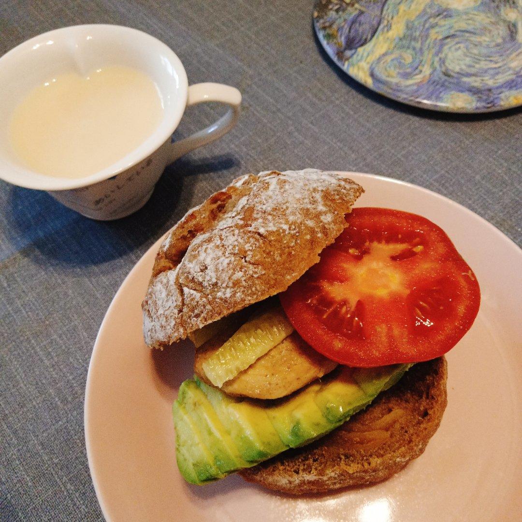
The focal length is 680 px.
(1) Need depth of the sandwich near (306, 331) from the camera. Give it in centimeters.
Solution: Close to 26.1 centimeters.
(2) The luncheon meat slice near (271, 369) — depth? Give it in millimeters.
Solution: The depth is 269 millimeters.
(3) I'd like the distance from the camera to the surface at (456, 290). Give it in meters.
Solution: Depth: 0.270 meters.
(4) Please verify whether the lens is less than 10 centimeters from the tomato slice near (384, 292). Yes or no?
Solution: No
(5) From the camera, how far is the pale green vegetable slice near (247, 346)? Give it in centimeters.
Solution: Around 27.1 centimeters.
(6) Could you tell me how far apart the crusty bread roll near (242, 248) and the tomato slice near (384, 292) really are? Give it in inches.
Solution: Approximately 2.3 inches.
